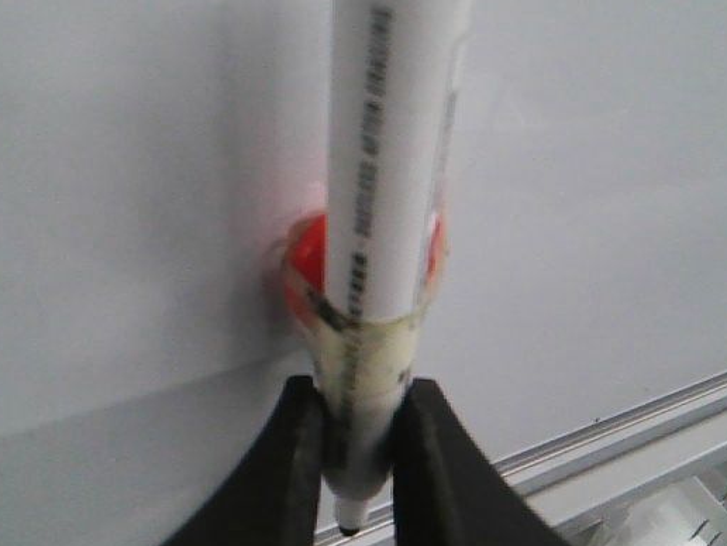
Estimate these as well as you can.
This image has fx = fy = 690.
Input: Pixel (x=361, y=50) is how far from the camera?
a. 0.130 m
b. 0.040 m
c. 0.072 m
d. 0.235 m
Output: c
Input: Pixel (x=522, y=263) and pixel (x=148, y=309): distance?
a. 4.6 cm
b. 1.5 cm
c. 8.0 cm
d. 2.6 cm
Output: c
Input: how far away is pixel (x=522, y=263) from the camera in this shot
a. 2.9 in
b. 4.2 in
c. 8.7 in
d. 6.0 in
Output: d
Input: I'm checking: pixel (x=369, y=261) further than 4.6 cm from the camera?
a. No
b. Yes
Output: b
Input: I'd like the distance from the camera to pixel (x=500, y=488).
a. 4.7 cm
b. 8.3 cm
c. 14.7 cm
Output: b
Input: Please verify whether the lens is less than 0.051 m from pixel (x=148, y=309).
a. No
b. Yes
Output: a
